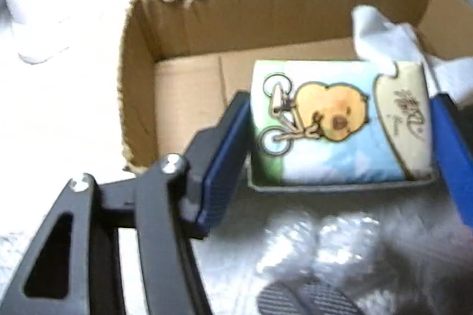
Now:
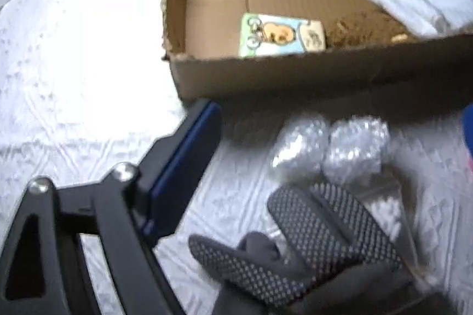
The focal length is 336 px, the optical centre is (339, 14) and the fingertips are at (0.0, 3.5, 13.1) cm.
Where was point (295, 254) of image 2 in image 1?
out of view
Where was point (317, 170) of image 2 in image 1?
[306, 274]
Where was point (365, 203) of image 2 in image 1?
[359, 300]
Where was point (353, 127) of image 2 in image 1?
[343, 226]
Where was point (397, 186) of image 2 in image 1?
[393, 276]
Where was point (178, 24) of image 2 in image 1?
[145, 107]
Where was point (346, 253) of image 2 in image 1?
out of view
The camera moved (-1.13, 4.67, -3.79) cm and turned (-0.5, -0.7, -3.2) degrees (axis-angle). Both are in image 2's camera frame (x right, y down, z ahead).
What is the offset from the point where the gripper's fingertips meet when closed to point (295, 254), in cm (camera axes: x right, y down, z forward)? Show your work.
Match in image 1: out of view, so can't triangulate
Estimated depth: about 13.8 cm
Right of the camera: about -2.2 cm
Down from the camera: about 12.3 cm
From the fingertips = (right, down, depth) - fingertips = (-2.2, 12.3, 13.8) - (0.0, 3.5, 13.1) = (-2.2, 8.8, 0.7) cm
Would the fingertips close on that exact spot? no
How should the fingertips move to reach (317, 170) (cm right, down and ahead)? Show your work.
Match in image 1: (306, 274)
Lens distortion: too large to triangulate
Estimated depth: about 18.2 cm
Right of the camera: about -1.3 cm
Down from the camera: about 9.2 cm
From the fingertips = (right, down, depth) - fingertips = (-1.3, 9.2, 18.2) - (0.0, 3.5, 13.1) = (-1.3, 5.7, 5.1) cm
Would the fingertips close on that exact spot? no
